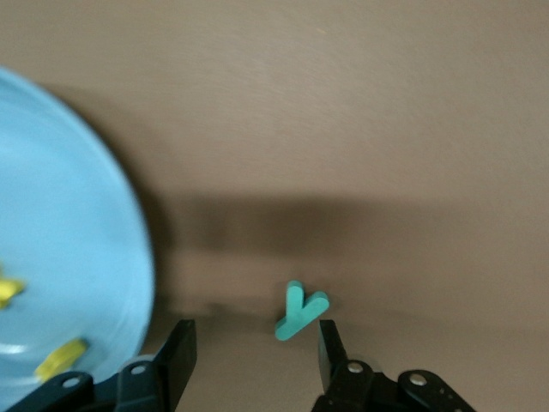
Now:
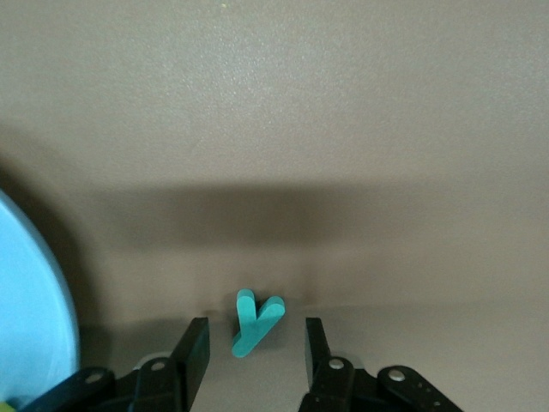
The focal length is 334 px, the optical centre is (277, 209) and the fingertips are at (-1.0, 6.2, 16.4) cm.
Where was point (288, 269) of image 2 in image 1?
[335, 270]
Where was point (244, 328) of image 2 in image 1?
[289, 315]
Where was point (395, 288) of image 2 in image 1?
[427, 302]
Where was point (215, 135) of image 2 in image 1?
[291, 141]
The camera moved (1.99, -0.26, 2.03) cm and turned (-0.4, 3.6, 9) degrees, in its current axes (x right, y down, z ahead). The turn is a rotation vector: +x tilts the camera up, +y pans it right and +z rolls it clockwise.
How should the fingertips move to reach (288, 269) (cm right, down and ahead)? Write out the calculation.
Same point in image 1: (335, 270)
Lens distortion: small
Corrected for the turn = (335, 270) rotated by (0.4, -3.6, -9) degrees = (322, 259)
Shift in x = 322 - 288 = 34 px
Pixels from centre = 322 - 277 = 45 px
Depth = (focal length * move right - pixels from centre * move ahead) / shift = (334 * 1.99 - 45 * 2.03) / 34 = (664.66 - 91.35) / 34 = 573.31 / 34 = 16.9 cm
Right of the camera = (x - centre x) * depth / focal length = (288 - 277) * 16.9 / 334 = 0.6 cm
Down from the camera = (y - centre y) * depth / focal length = (269 - 209) * 16.9 / 334 = 3.0 cm
Offset = (right, down, depth) - fingertips = (0.6, 3.0, 16.9) - (-1.0, 6.2, 16.4) = (1.6, -3.2, 0.5) cm
Would closing now pinch that exact spot? no
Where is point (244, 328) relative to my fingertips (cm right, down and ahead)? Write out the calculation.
Same point in image 1: (289, 315)
Lens distortion: small
Corrected for the turn = (289, 315) rotated by (0.4, -3.6, -9) degrees = (284, 311)
Shift in x = 284 - 244 = 40 px
Pixels from centre = 284 - 277 = 7 px
Depth = (focal length * move right - pixels from centre * move ahead) / shift = (334 * 1.99 - 7 * 2.03) / 40 = (664.66 - 14.21) / 40 = 650.45 / 40 = 16.3 cm
Right of the camera = (x - centre x) * depth / focal length = (244 - 277) * 16.3 / 334 = -1.6 cm
Down from the camera = (y - centre y) * depth / focal length = (328 - 209) * 16.3 / 334 = 5.8 cm
Offset = (right, down, depth) - fingertips = (-1.6, 5.8, 16.3) - (-1.0, 6.2, 16.4) = (-0.6, -0.4, -0.1) cm
Would closing now pinch that exact spot? yes
